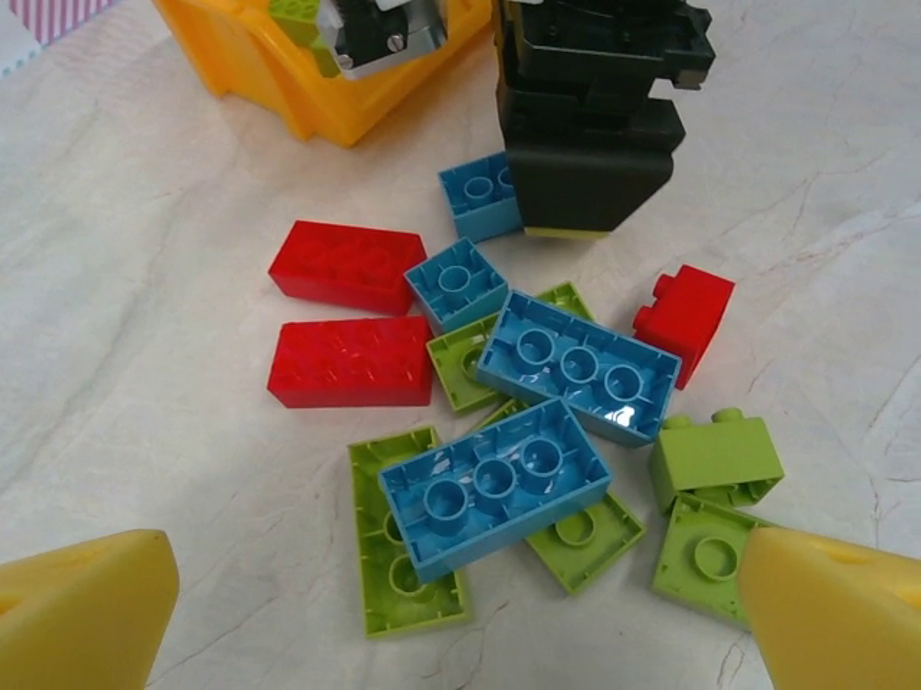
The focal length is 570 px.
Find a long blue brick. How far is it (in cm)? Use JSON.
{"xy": [481, 492], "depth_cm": 16.5}
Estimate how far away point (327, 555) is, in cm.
20.6
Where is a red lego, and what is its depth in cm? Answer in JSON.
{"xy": [679, 324], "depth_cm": 19.4}
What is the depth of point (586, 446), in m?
0.173
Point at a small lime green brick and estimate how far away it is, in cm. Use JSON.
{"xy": [724, 460], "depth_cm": 16.7}
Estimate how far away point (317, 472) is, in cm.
22.3
